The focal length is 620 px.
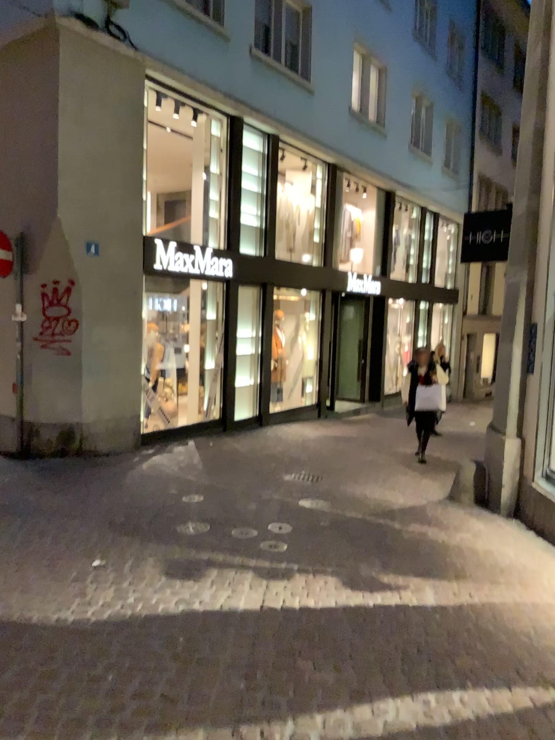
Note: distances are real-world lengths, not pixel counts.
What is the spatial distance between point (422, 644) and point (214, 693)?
1094 mm

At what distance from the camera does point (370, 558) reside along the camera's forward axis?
14.0 ft

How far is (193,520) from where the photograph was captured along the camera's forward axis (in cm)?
497

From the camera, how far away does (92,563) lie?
3.94 meters

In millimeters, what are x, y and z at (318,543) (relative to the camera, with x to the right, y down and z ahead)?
(306, 1335, 4531)

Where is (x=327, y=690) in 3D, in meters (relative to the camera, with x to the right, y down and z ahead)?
(0.21, 1.38, 2.59)

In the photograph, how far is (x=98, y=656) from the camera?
2791mm

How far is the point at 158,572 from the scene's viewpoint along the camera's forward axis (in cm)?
386

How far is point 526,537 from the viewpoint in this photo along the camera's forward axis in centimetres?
486

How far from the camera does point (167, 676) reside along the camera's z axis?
2.65m

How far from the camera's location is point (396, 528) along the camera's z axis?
195 inches

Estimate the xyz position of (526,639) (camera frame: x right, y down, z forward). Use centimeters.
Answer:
(127, 140, 312)

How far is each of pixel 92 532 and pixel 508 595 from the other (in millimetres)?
2885

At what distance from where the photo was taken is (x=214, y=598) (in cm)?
350
